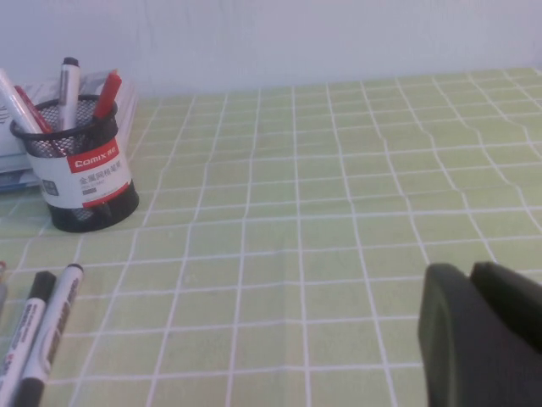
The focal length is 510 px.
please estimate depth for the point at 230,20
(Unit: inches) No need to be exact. 28 inches
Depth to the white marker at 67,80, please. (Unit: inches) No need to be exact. 19 inches
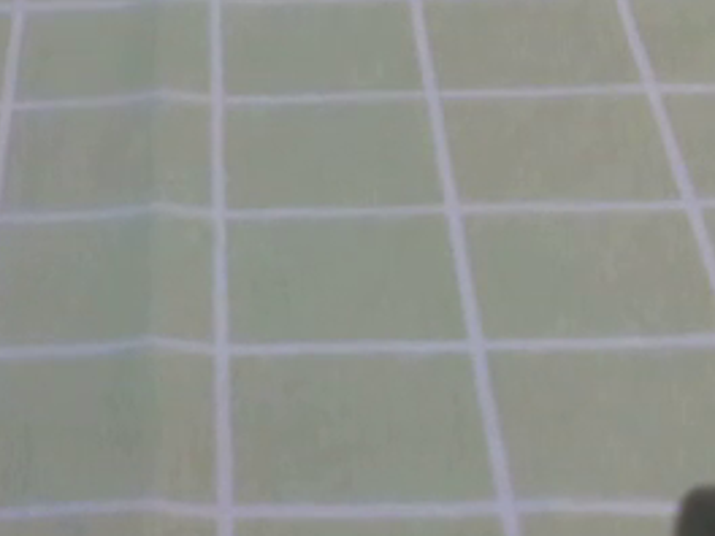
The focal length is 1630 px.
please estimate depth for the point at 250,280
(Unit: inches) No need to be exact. 13 inches
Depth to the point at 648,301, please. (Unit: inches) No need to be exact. 13 inches
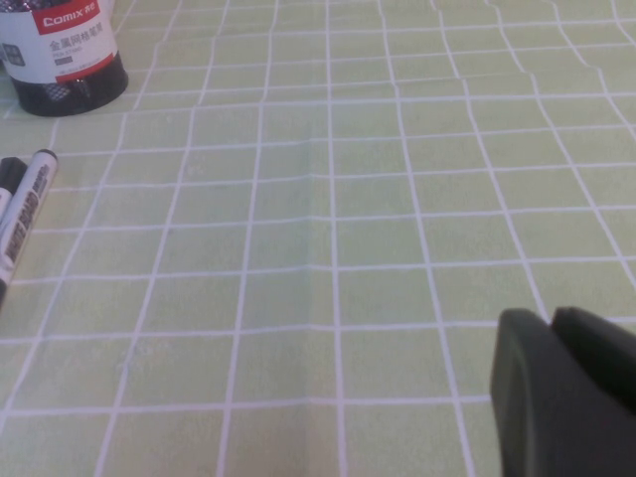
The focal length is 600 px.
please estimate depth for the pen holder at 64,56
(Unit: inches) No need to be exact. 17 inches
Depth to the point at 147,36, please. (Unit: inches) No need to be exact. 21 inches
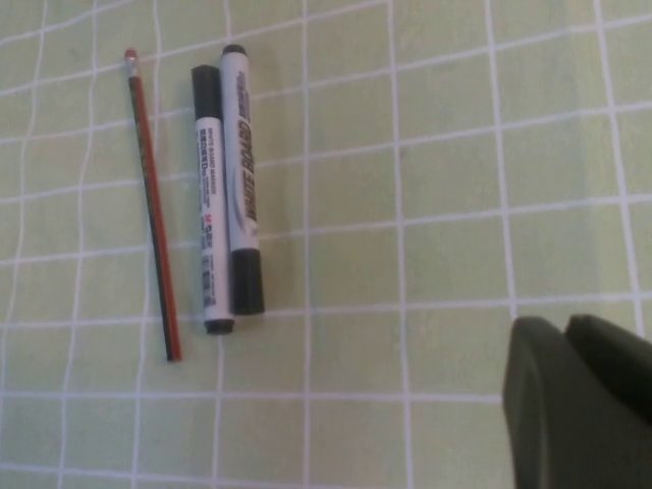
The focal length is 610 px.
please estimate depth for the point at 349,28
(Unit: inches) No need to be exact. 13 inches
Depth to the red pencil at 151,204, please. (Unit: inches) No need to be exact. 14 inches
